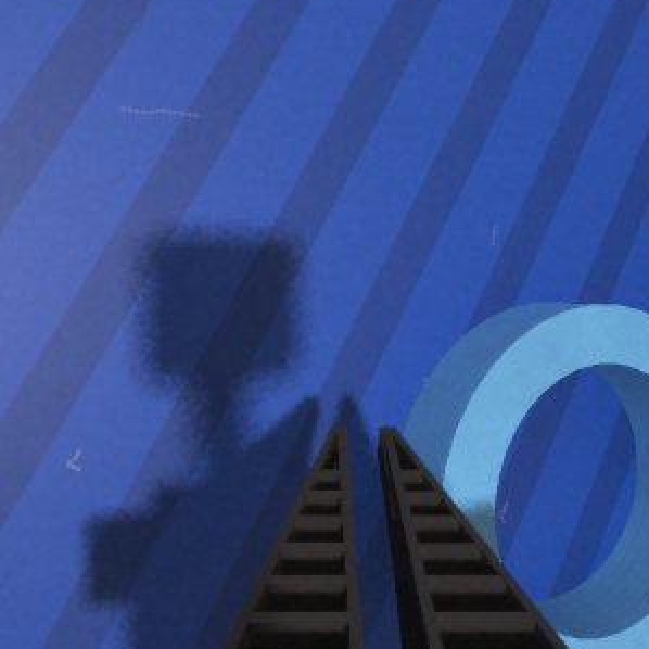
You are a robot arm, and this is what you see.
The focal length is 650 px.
Operator: Compare the depth of the spot at (387, 207) and the spot at (174, 83); which is closer to the camera? Tell me briefly.
Robot: The nearer one is the spot at (174, 83).
Operator: Measure the spot at (387, 207) to the spot at (174, 83), straight line. Tell me briefly.
Robot: My estimate is 6.7 centimeters.
Operator: Compare the spot at (168, 493) with the spot at (472, 218): which one is closer to the camera? Tell me briefly.
Robot: The spot at (168, 493) is the nearer one.
Operator: If you measured straight from the spot at (365, 14) to the spot at (304, 263) with a ruler, what would you get? Tell me briefly.
Robot: My estimate is 7.4 centimeters.
Operator: Estimate the distance between the camera and the spot at (365, 14). Tell me briefly.
Robot: Its depth is about 18.0 centimeters.
Operator: What's the straight distance from the spot at (472, 218) over to the spot at (168, 493)? Tell me briefly.
Robot: Approximately 11.5 centimeters.
Operator: What distance is the spot at (304, 263) from the camera at? Tell me briefly.
Robot: The spot at (304, 263) sits about 17.7 centimeters away.
